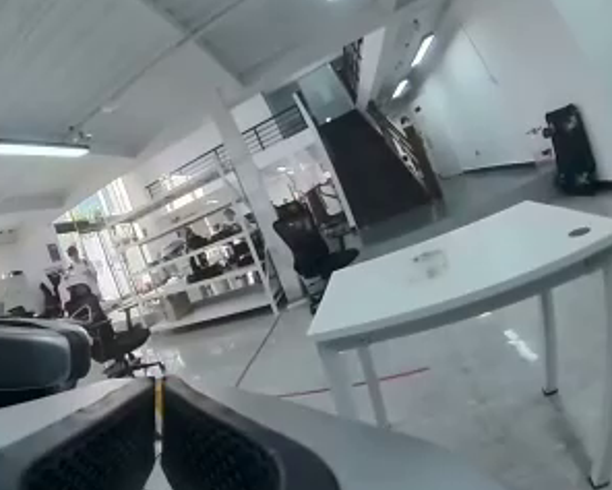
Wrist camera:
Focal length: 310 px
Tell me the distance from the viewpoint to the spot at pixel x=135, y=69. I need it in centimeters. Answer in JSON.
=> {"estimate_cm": 234.5}
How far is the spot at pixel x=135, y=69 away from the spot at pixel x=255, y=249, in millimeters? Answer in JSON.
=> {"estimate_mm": 2407}
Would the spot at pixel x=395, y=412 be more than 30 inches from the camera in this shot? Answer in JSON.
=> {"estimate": true}
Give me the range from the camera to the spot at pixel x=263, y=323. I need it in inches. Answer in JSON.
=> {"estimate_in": 139.7}
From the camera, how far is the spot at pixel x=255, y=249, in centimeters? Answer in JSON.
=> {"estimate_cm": 375.2}
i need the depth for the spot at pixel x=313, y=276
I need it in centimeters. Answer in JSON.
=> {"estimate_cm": 336.1}
